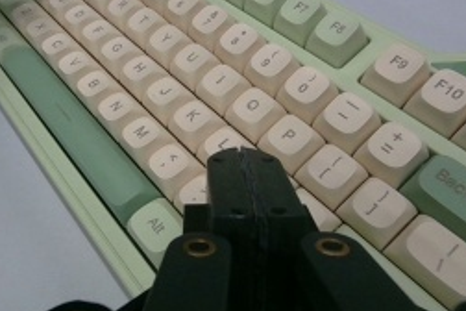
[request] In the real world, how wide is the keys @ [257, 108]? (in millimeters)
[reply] 17
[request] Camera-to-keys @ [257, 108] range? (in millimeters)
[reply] 152
